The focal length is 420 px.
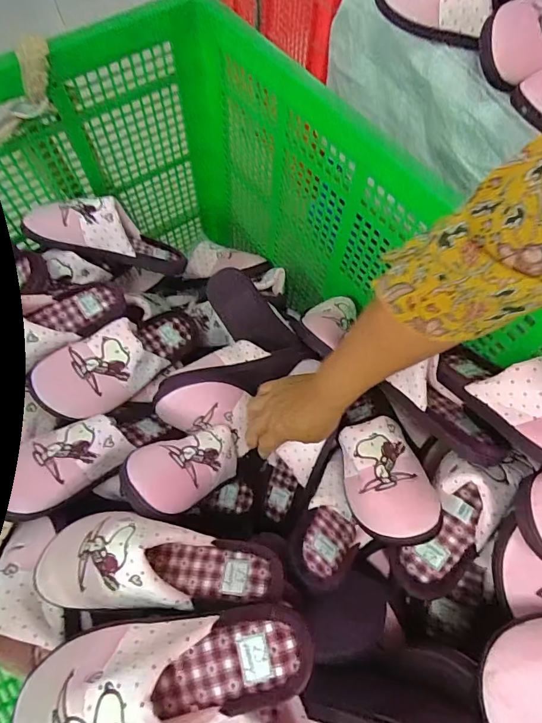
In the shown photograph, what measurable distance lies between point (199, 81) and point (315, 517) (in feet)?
2.18

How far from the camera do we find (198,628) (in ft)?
1.18

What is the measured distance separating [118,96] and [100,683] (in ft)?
2.30

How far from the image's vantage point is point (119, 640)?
359mm

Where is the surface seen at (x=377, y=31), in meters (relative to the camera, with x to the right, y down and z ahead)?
(0.156, -0.483, 0.621)

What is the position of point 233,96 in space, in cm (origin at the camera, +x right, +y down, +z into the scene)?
(-5.7, -40.3, 64.5)

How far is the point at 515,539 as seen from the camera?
41.9 cm

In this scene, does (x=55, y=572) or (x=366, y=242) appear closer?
(x=55, y=572)

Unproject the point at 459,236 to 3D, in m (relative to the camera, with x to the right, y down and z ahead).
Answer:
(0.120, -0.080, 0.271)

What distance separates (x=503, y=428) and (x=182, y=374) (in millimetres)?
395

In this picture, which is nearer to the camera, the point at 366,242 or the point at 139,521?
the point at 139,521

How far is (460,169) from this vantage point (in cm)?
60.1

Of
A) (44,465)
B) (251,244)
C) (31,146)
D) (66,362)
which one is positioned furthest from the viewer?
(251,244)

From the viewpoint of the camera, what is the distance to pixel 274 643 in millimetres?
367

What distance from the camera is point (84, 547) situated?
41.6cm

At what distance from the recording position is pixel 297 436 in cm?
48.8

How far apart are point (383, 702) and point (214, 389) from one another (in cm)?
37.3

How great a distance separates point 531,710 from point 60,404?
0.55 meters

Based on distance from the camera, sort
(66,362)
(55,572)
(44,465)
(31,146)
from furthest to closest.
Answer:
(31,146) → (66,362) → (44,465) → (55,572)

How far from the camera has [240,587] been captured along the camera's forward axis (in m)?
0.41

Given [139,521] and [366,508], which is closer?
[139,521]

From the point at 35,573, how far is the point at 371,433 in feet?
1.30

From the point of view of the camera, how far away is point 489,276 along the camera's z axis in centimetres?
26.6
